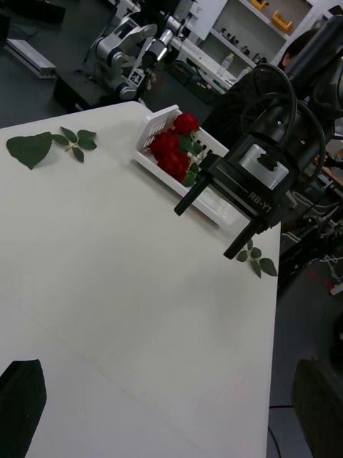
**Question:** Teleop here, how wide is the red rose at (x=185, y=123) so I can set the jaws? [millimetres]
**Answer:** 73 mm

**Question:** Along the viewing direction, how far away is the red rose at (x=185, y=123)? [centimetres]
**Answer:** 83.3 cm

